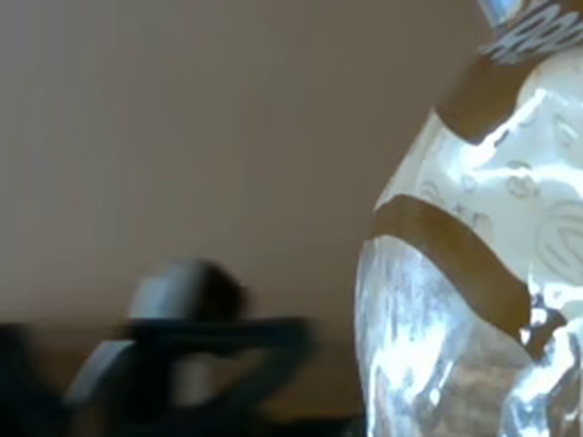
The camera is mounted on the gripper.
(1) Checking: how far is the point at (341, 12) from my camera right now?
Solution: The estimated depth of the point at (341, 12) from the camera is 606 millimeters.
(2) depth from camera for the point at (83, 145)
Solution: The point at (83, 145) appears at a camera distance of 806 millimeters.
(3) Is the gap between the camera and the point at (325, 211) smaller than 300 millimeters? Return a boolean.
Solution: False
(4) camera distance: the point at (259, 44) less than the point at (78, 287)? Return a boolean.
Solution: True
